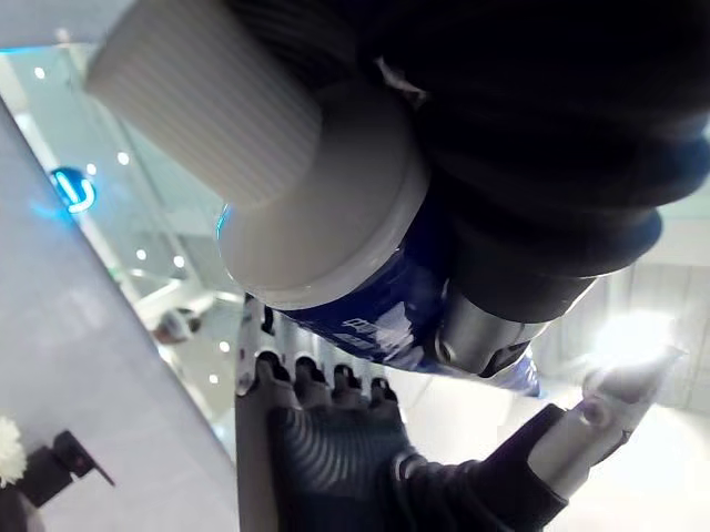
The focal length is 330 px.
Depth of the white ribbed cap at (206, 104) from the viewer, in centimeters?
I'd say 4.9 centimeters.
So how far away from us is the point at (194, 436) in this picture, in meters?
Its depth is about 0.449 meters.
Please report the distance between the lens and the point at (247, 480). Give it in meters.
It's roughly 0.094 meters from the lens.
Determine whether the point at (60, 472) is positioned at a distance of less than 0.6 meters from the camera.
yes
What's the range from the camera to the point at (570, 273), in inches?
2.5 inches, roughly.
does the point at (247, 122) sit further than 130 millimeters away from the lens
no
